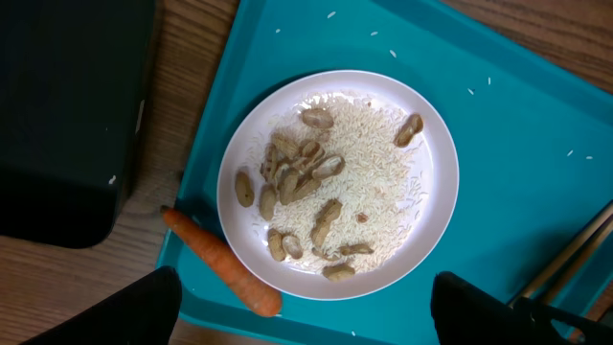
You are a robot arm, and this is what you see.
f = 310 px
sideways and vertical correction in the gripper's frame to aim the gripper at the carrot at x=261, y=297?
36 mm left / 124 mm down
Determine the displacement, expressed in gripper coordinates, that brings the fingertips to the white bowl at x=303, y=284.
3 mm left / 128 mm down / 124 mm forward
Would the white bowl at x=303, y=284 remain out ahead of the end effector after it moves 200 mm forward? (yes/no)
No
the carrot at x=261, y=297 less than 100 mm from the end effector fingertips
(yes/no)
No
